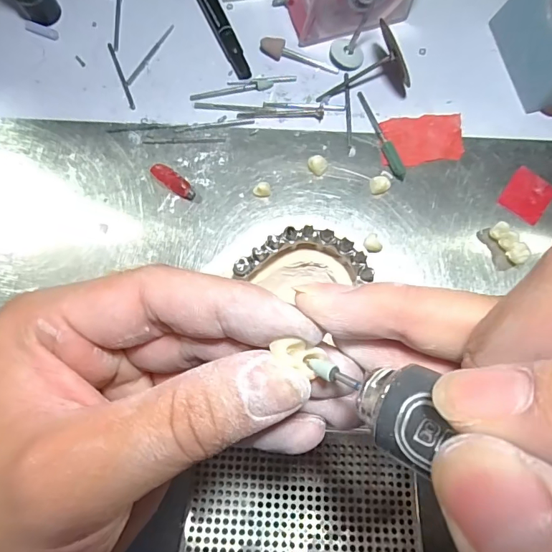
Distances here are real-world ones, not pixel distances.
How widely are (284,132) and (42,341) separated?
162mm

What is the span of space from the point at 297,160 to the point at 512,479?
0.622 feet

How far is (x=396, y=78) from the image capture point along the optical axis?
0.23m

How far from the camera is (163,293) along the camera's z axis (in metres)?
0.12

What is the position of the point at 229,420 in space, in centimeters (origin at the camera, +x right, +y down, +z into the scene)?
(-1.1, 3.6, 10.7)

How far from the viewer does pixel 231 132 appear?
23.2 centimetres

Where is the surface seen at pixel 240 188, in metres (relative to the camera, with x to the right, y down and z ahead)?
(-0.019, -0.046, 0.225)

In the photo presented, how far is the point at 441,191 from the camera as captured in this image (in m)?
0.22

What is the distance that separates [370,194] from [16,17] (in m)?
0.23

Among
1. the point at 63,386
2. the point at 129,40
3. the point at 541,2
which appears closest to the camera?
the point at 63,386

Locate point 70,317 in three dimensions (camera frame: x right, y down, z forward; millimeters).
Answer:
(-57, 11, 119)

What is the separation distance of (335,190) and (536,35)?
12.6 cm

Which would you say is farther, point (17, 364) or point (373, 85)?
point (373, 85)

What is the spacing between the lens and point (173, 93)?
0.24m

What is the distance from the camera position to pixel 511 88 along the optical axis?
9.20 inches

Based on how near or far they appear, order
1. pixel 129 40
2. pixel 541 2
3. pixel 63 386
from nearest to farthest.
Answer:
pixel 63 386
pixel 541 2
pixel 129 40

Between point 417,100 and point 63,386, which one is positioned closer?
point 63,386

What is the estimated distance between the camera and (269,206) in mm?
222

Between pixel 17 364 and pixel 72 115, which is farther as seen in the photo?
pixel 72 115

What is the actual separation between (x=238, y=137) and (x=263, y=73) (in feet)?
0.13

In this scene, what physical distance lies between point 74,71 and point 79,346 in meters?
0.19

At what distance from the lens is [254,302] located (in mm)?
109

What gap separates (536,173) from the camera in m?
0.22
